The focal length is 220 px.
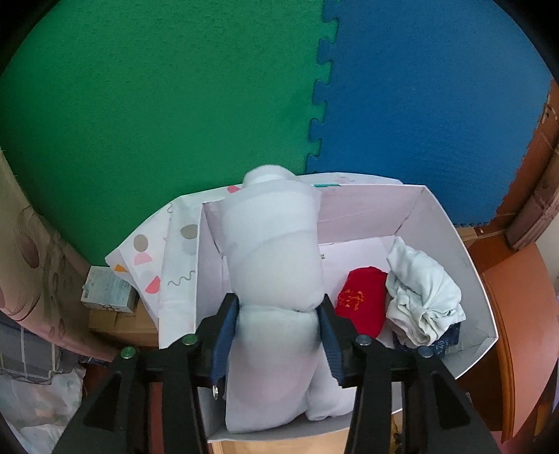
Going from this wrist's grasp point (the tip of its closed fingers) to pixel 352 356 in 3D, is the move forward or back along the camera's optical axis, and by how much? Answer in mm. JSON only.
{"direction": "back", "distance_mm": 59}

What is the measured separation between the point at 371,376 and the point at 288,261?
6.4 cm

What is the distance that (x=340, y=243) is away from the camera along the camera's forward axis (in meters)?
0.31

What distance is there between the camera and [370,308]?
0.661 ft

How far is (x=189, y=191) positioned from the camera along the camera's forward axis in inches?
15.60

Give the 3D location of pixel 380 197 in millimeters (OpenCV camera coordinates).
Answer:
(132, -54, 246)

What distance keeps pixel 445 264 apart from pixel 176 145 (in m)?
0.44

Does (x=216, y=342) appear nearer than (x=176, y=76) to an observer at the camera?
Yes

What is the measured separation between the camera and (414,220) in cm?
26.7

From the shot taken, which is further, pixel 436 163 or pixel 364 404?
pixel 436 163

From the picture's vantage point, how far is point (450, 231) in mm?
198

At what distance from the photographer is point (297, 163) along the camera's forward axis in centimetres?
38.8

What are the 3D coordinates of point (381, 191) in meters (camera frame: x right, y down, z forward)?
(0.130, -0.060, 0.238)

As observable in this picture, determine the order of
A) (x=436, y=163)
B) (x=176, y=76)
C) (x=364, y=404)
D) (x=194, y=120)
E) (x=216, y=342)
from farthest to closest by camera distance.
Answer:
(x=436, y=163) > (x=194, y=120) > (x=176, y=76) > (x=216, y=342) > (x=364, y=404)

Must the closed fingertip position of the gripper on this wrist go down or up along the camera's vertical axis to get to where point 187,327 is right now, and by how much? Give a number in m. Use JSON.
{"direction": "down", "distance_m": 0.077}

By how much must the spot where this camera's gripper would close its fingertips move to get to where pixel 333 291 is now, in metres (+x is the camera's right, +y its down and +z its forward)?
(0.076, 0.032, 0.139)

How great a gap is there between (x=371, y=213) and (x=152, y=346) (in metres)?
0.70

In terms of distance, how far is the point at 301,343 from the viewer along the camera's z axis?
100 millimetres

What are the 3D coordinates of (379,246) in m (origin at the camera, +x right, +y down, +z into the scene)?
(0.161, 0.009, 0.308)

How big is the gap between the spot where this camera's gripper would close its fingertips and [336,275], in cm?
17.2

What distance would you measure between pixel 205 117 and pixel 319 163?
226 mm

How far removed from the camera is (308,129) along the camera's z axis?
12.94 inches

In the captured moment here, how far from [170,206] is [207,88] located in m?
0.21

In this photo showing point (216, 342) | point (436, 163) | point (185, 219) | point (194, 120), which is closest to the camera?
point (216, 342)

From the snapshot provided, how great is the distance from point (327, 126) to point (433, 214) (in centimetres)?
22.5

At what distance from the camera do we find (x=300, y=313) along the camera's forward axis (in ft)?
0.34
